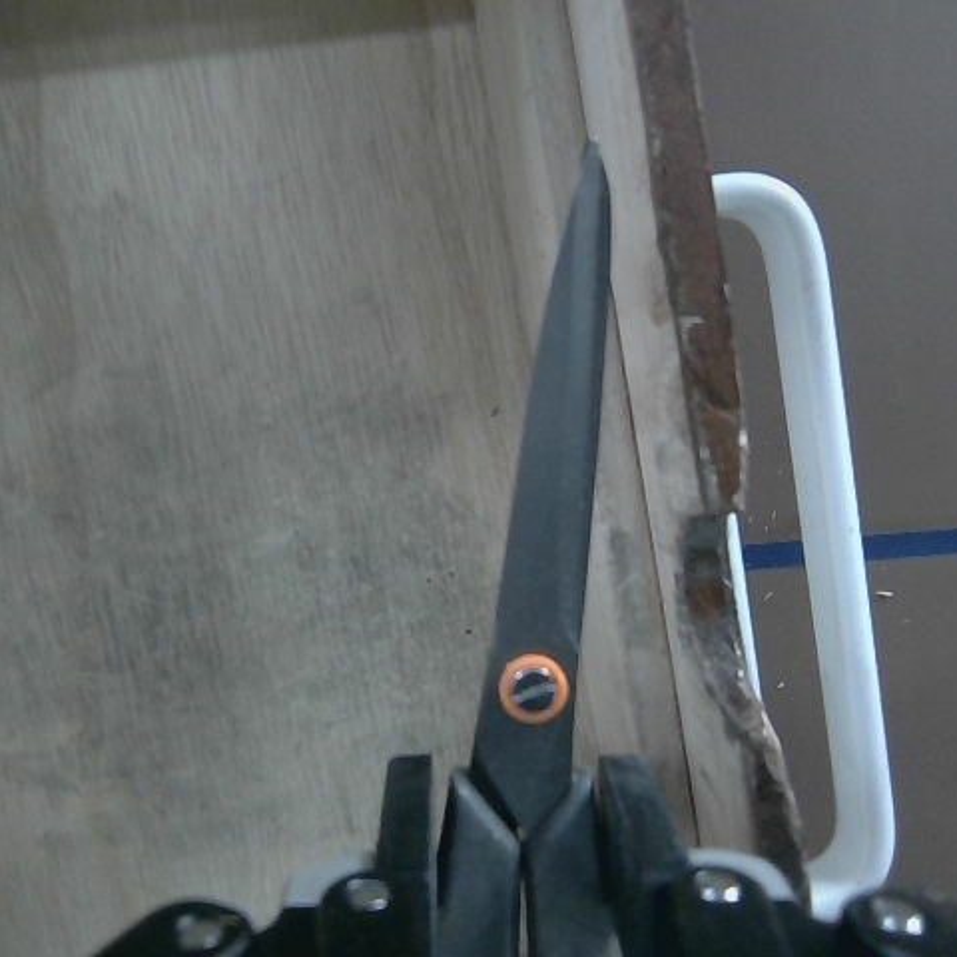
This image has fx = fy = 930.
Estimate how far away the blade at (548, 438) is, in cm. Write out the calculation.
Actual size: about 9.5 cm
Opposite edges: (516, 825), (566, 223)
Size in the image = sqrt((566 - 516)^2 + (825 - 223)^2) = 604 px
Distance from the camera = focal length * actual size / size in the image = 930 * 9.5 / 604 = 14.6 cm
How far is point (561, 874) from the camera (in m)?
0.137
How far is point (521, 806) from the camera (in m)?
0.147
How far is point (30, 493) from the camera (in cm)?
20.8
